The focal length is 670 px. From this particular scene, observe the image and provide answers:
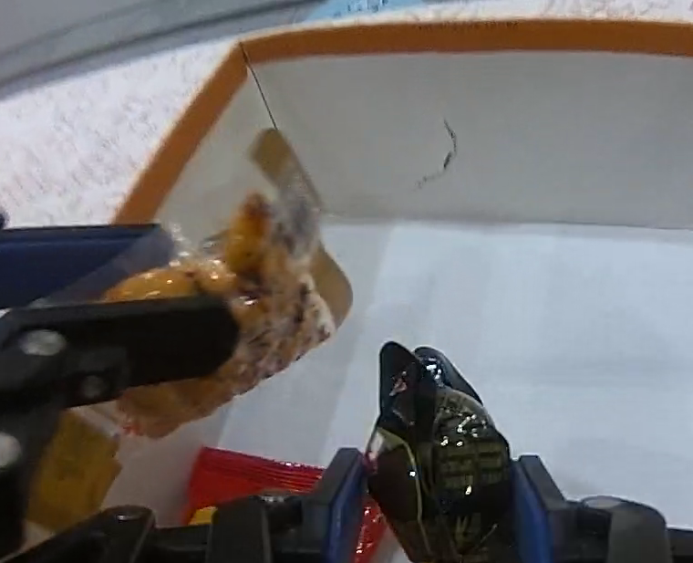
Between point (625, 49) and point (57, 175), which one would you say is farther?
point (57, 175)

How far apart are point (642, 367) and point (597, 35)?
132 millimetres

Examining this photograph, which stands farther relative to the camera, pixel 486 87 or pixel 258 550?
pixel 486 87

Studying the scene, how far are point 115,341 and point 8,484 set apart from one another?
49mm

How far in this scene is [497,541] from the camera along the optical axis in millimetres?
121

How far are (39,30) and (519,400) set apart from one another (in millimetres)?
2012

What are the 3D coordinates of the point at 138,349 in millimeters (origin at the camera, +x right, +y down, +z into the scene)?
(-45, 14, 141)

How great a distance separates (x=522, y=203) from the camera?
0.300 meters

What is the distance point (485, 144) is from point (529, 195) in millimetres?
35

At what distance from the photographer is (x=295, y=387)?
29.7cm

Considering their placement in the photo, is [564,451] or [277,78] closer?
[564,451]

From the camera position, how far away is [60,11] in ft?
5.766

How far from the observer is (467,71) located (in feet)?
0.826

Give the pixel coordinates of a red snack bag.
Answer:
(270, 485)

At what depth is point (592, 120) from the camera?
250mm

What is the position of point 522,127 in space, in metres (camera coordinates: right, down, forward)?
(0.070, -0.063, 0.265)

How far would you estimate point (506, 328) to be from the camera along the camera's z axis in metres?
0.285

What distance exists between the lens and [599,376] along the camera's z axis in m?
0.258
